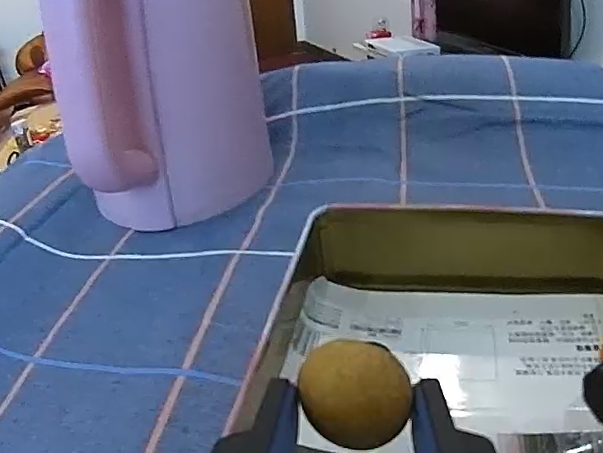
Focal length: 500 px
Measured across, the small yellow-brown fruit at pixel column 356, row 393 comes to 2.5 cm.
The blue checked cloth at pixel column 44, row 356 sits 21.2 cm from the camera.
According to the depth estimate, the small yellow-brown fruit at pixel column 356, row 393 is 10.6 cm from the camera.
